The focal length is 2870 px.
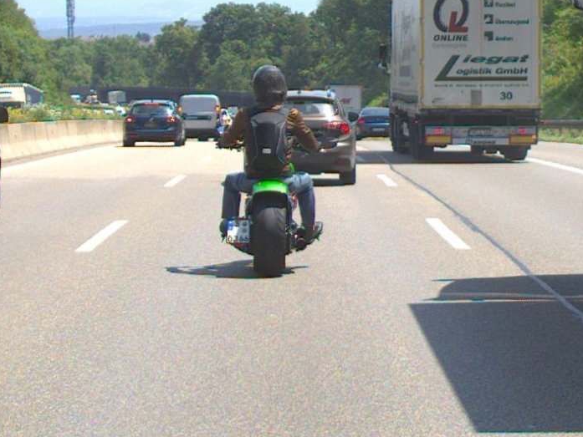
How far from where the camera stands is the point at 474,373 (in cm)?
1518

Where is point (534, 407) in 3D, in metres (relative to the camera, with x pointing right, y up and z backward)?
(1.15, -0.89, -13.59)

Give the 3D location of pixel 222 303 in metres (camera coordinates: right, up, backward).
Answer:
(-0.47, -0.58, -19.80)

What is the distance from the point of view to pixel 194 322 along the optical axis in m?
18.4

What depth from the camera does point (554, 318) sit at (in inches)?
733

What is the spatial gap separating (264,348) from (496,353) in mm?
1386

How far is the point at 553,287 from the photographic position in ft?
70.0

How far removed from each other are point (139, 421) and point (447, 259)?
11988 mm

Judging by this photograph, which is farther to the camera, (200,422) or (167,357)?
(167,357)

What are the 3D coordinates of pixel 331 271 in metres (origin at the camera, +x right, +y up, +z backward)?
(0.32, -0.42, -22.90)

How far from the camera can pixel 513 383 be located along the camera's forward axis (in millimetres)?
14706

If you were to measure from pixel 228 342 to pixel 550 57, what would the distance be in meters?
42.5

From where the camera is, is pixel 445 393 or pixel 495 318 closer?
pixel 445 393

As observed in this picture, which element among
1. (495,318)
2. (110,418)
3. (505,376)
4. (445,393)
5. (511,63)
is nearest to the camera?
(110,418)

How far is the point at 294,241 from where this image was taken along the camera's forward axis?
21607 millimetres

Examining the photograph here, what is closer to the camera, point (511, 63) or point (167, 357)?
point (167, 357)

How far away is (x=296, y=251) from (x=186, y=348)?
5228mm

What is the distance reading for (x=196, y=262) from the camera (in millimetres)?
24024

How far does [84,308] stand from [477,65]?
40.3 metres

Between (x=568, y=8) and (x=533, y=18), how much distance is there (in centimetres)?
78

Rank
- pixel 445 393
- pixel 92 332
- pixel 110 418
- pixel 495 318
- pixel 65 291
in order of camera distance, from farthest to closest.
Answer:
1. pixel 65 291
2. pixel 495 318
3. pixel 92 332
4. pixel 445 393
5. pixel 110 418

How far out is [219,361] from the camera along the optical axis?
51.8 ft

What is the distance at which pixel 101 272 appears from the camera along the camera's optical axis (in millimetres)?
22830
